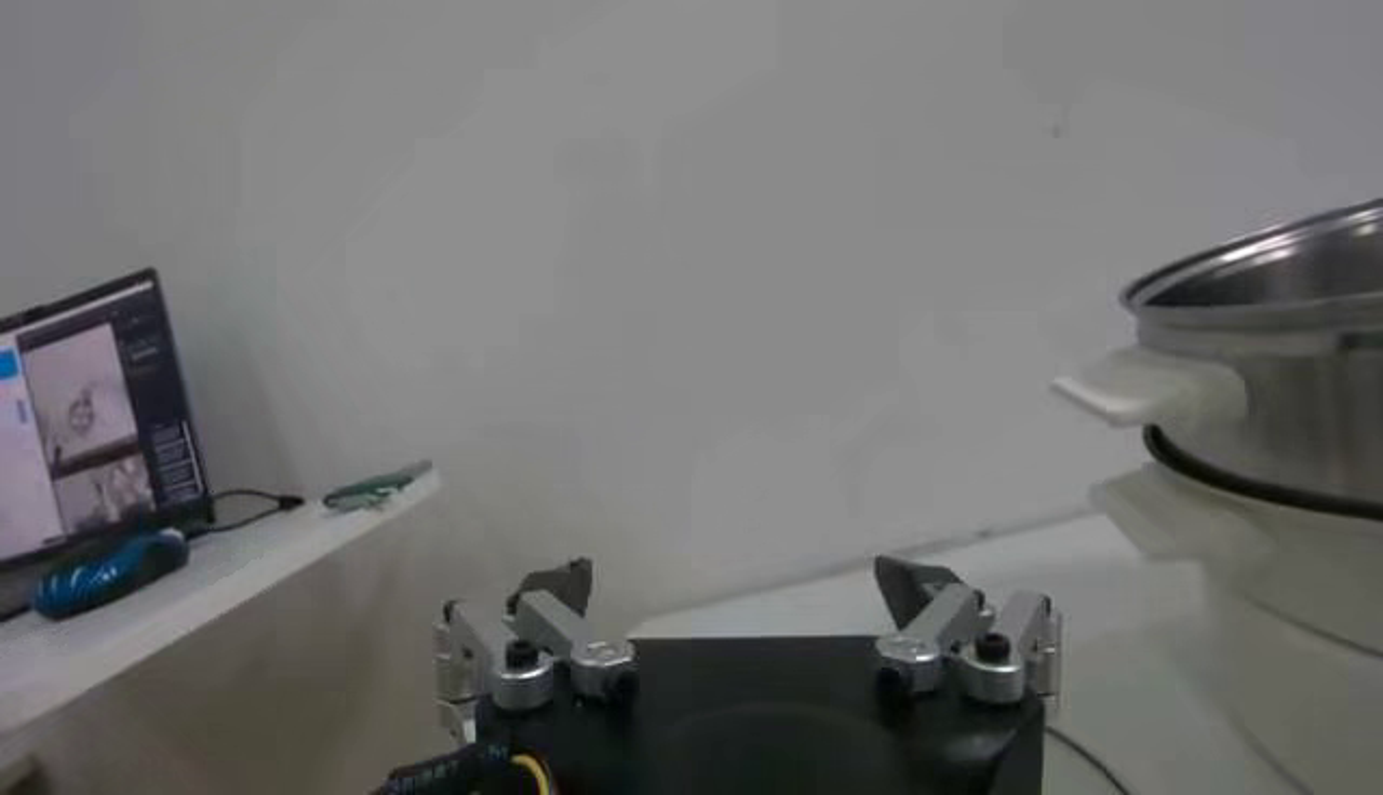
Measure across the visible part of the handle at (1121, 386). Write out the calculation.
Physical span ≈ 8.1 cm
Edge pixels: (1053, 382), (1245, 395)
Span in the image = sqrt((1245 - 1053)^2 + (395 - 382)^2) = 192 px
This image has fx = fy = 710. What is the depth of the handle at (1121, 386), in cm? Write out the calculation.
Distance from the camera = focal length * physical span / span in the image = 710 * 8.1 / 192 = 30.0 cm
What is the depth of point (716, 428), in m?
0.670
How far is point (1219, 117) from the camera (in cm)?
55.1
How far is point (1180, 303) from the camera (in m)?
0.372
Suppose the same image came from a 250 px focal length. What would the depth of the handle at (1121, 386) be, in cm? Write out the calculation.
Distance from the camera = focal length * physical span / span in the image = 250 * 8.1 / 192 = 10.5 cm
